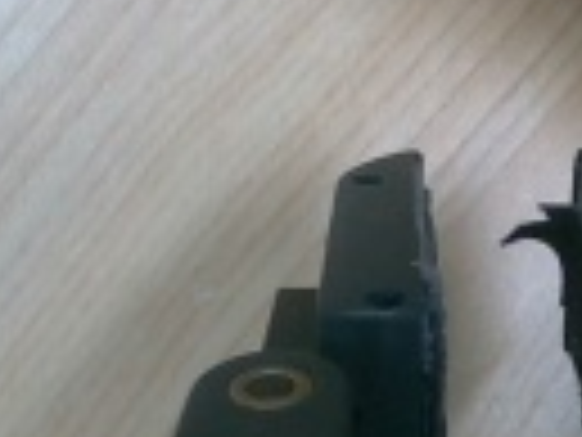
The depth of point (x=29, y=331) is 118 millimeters.
The image puts point (x=241, y=33) at a depth of 122 millimeters.
The estimated depth of point (x=60, y=371) from the camera is 117 millimeters.
Point (x=272, y=150) sits 121 millimeters from the camera.
From where the picture was taken, point (x=137, y=227) is about 119 millimeters away.
The distance from the camera to point (x=340, y=24) is 123 millimeters.
Point (x=218, y=263) sits 119 millimeters from the camera.
